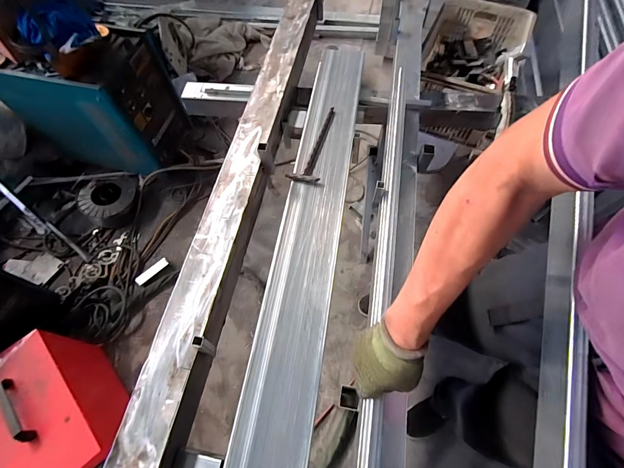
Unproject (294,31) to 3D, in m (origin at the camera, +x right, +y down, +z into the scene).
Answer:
(-0.058, -0.678, 1.091)

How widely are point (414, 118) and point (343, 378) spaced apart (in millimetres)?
981

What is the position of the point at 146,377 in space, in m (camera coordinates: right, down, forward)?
(-0.314, 0.271, 0.619)

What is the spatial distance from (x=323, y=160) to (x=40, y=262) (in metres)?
1.422

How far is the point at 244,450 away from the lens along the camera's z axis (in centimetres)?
58.7

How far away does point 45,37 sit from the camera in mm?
1049

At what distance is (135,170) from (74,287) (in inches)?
23.54

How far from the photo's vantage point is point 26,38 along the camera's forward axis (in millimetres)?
1039

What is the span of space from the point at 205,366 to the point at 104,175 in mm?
1434

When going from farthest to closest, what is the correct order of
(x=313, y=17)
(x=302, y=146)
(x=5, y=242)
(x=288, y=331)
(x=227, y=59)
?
(x=227, y=59)
(x=5, y=242)
(x=313, y=17)
(x=302, y=146)
(x=288, y=331)

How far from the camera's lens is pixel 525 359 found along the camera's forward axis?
1.816ft

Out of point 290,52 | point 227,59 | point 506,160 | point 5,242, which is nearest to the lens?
point 506,160

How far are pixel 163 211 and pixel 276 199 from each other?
562mm

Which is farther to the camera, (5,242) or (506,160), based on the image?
(5,242)

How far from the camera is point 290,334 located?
682 millimetres

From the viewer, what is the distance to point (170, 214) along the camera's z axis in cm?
160.1

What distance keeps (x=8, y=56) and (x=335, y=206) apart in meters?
1.362

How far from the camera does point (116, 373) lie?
53.86 inches

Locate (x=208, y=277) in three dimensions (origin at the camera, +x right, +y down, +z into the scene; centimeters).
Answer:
(-22.1, 9.2, 69.6)

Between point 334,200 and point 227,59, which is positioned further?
point 227,59

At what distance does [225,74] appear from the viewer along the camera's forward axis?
2099 mm

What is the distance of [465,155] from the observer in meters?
1.730

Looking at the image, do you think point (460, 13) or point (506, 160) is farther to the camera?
point (460, 13)
